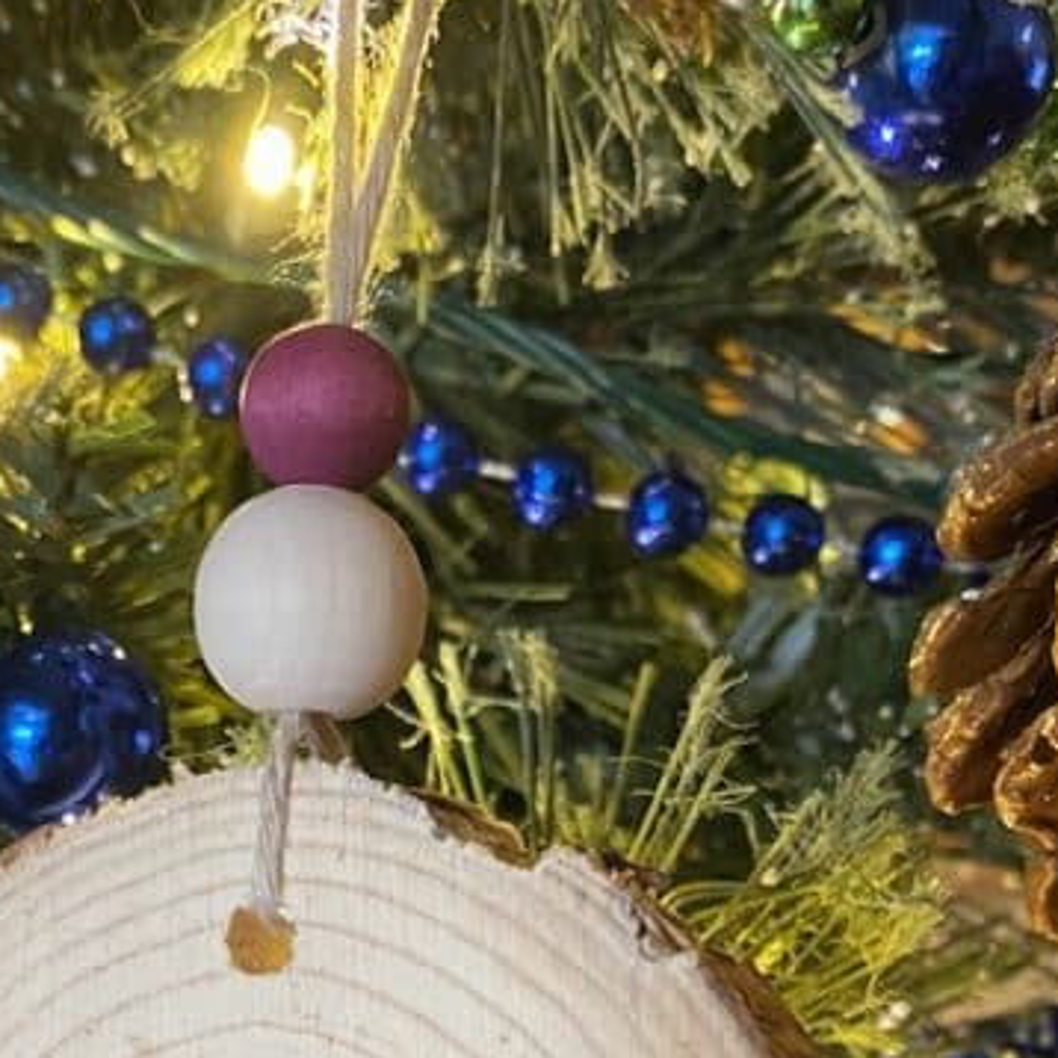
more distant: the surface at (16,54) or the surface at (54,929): The surface at (16,54).
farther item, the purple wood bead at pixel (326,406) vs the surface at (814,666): The surface at (814,666).
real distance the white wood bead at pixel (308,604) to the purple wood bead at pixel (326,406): 0.6 inches.
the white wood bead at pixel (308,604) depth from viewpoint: 10.8 inches.
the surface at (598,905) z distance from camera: 10.5 inches.
